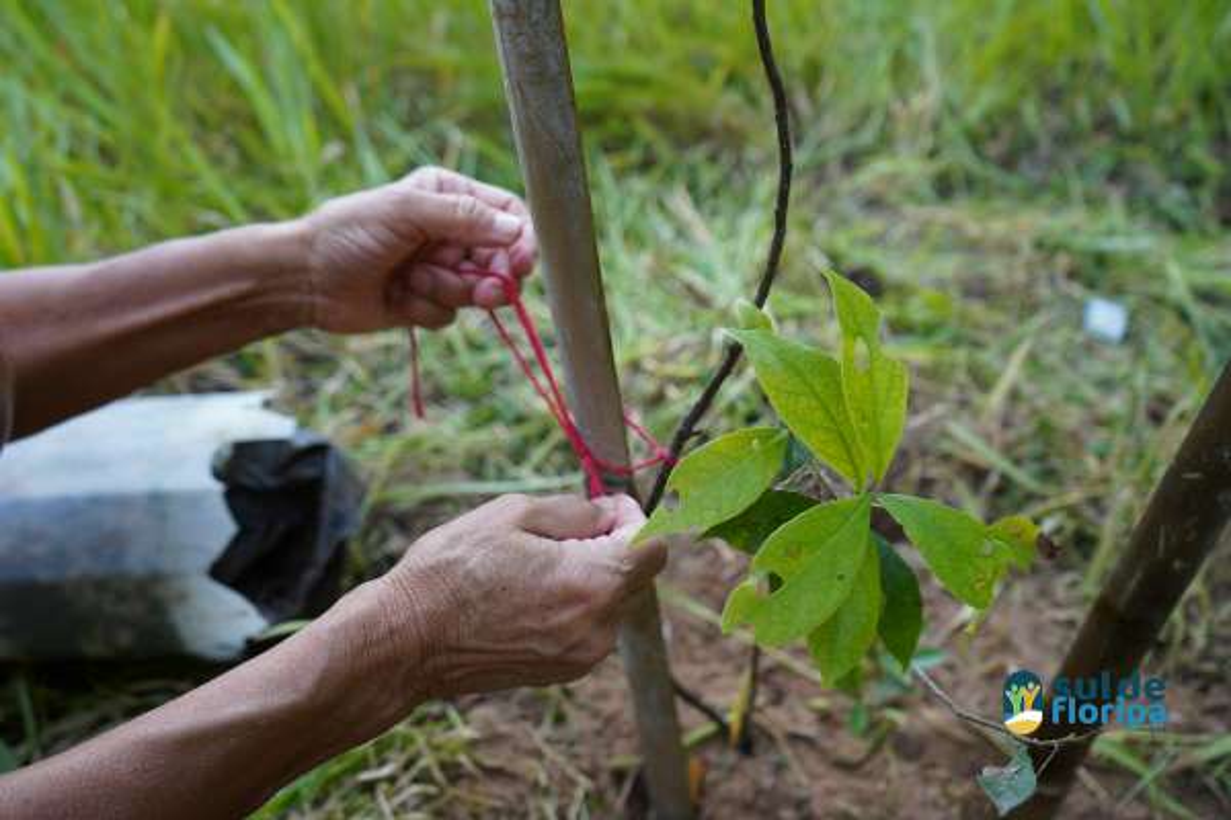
**How wide does the green leaf at [868, 378] measure?
[a] 1.8 cm [b] 3.2 cm**
[b]

**Measure the green leaf at [868, 378] for me, longest side.
[a] 17.7 cm [b] 9.6 cm [c] 32.6 cm**
[b]

**Quick check: width of the yellowing leaf at [807, 398]?
[a] 6.8 cm [b] 3.6 cm**
[b]

**Estimate the true distance between the yellowing leaf at [807, 398] and the green leaf at [868, 378].
[a] 5.8 cm [b] 3.2 cm**
[b]

